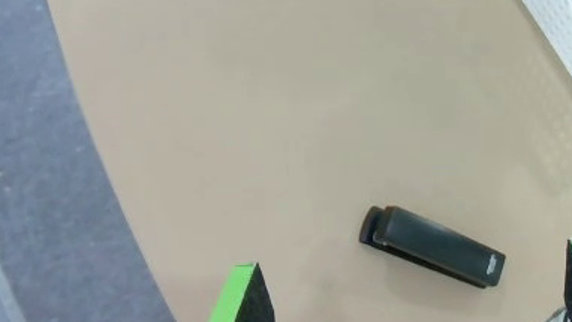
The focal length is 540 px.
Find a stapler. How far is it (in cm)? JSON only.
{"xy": [431, 249], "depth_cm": 41.1}
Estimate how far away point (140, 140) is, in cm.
43.6
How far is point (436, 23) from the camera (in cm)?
52.3
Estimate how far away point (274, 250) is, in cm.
43.1
